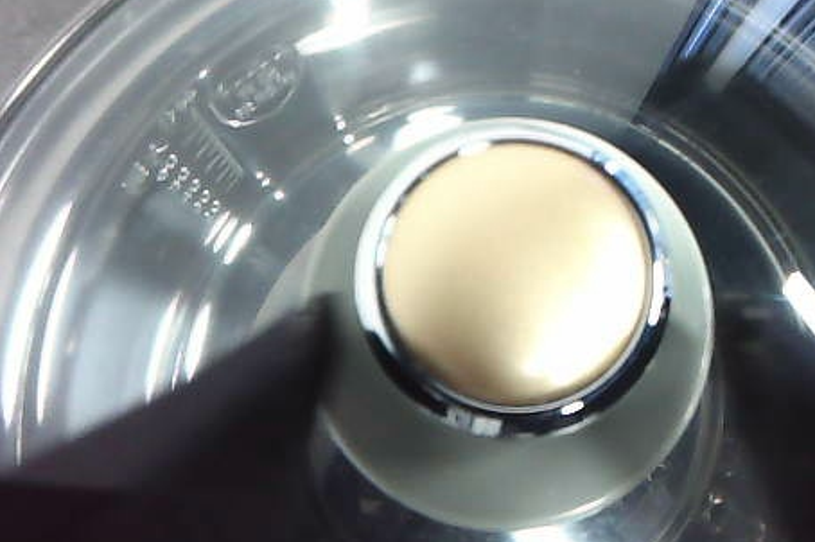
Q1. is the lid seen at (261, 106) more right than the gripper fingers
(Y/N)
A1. N.

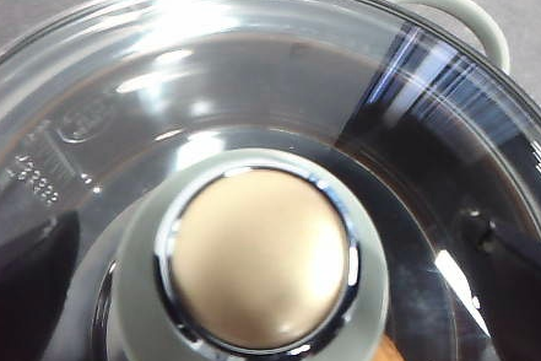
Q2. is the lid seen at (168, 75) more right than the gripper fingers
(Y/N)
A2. N.

